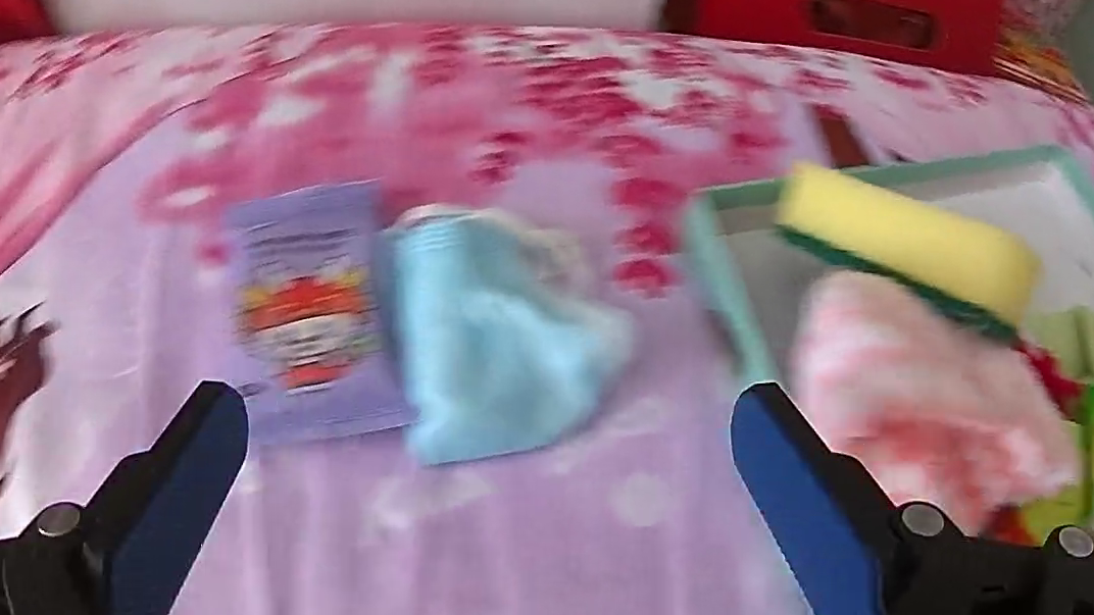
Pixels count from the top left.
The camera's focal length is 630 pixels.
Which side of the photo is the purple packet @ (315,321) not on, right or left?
right
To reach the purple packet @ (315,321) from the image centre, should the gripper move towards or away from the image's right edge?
away from
